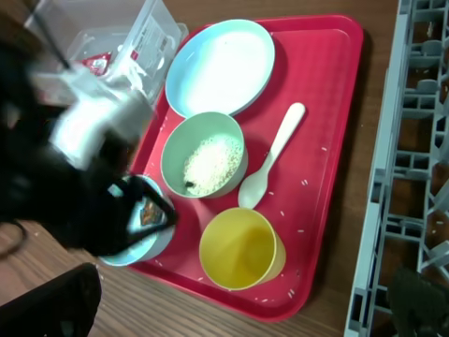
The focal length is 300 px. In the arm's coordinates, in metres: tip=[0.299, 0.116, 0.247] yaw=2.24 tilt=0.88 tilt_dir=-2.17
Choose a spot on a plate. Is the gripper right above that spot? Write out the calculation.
Plate: pixel (223, 64)
Where the gripper would land: (328, 291)
Error right in the picture ≈ -0.129 m
Error up in the picture ≈ 0.337 m
Picture right, in the arm's axes = (cos(yaw), sin(yaw)) = (cos(2.24), sin(2.24)) = (-0.620, 0.784)
Picture up, in the arm's axes = (-sin(yaw), cos(yaw)) = (-0.784, -0.620)
Move = error right × picture right + error up × picture up = -0.129 × (-0.620, 0.784) + 0.337 × (-0.784, -0.620) = (-0.184, -0.310) m
Target = tip + move = (0.299, 0.116) + (-0.184, -0.310) = (0.115, -0.194) m
Length of the move = √((-0.184)² + (-0.310)²) = 0.360 m
Lined up (within 0.02 m)? 0.360 ≥ 0.02, so no
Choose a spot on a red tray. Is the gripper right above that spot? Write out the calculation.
Red tray: pixel (318, 41)
Where the gripper would land: (328, 291)
Error right in the picture ≈ 0.020 m, ignoring height (the point only appears left of the landing spot because of the viewpoint)
Error up in the picture ≈ 0.332 m
Picture right, in the arm's axes = (cos(yaw), sin(yaw)) = (cos(2.24), sin(2.24)) = (-0.620, 0.784)
Picture up, in the arm's axes = (-sin(yaw), cos(yaw)) = (-0.784, -0.620)
Move = error right × picture right + error up × picture up = 0.020 × (-0.620, 0.784) + 0.332 × (-0.784, -0.620) = (-0.273, -0.190) m
Target = tip + move = (0.299, 0.116) + (-0.273, -0.190) = (0.026, -0.074) m
Length of the move = √((-0.273)² + (-0.190)²) = 0.333 m
Lined up (within 0.02 m)? 0.333 ≥ 0.02, so no
